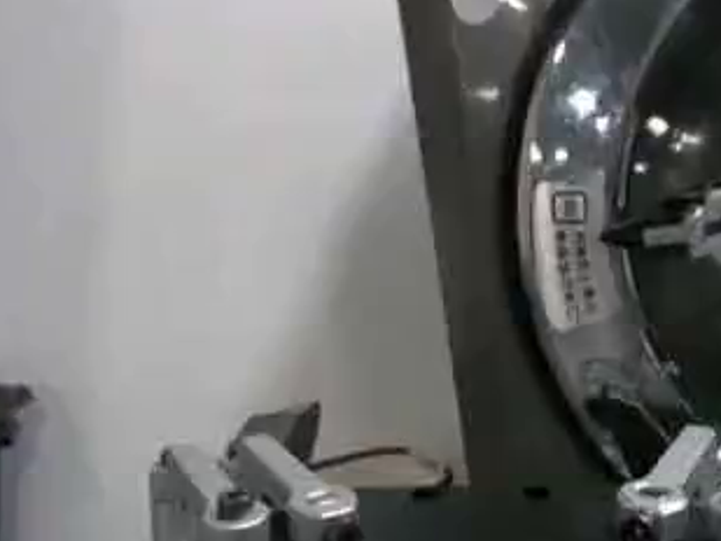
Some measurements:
How far away from the viewer does the spot at (x=85, y=59) sit?
Approx. 5.0 ft.

How far away from the viewer does the dryer door seen at (x=575, y=106) sit?
Approx. 1.7 ft.

How far away from the viewer does the spot at (x=409, y=413) sit?
Approx. 4.6 ft.

How far away from the viewer does the spot at (x=575, y=283) sit?
Approx. 1.7 ft.

How far away from the viewer does the spot at (x=36, y=481) sit?
Approx. 5.5 ft.

